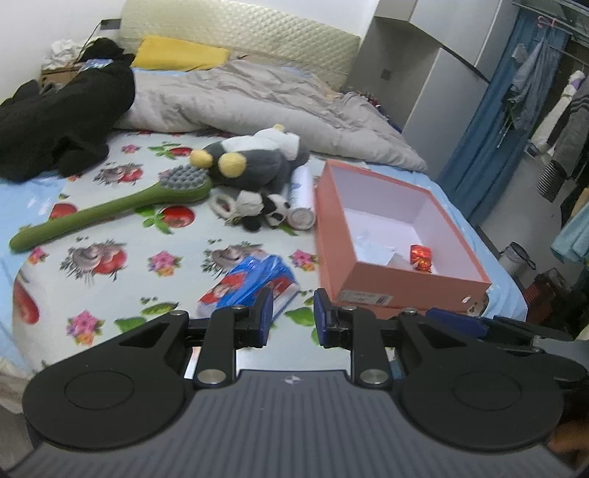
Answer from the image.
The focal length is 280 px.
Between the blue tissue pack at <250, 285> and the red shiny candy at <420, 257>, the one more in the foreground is the blue tissue pack.
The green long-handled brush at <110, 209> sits 43.0 centimeters from the camera.
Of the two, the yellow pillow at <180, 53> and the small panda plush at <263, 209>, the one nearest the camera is the small panda plush.
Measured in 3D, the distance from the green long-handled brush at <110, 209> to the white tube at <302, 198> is 39.0 centimeters.
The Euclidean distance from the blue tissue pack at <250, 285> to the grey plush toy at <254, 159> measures 28.0 centimeters.
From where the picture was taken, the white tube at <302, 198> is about 58.1 centimeters away.
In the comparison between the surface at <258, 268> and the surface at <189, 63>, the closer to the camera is the surface at <258, 268>.
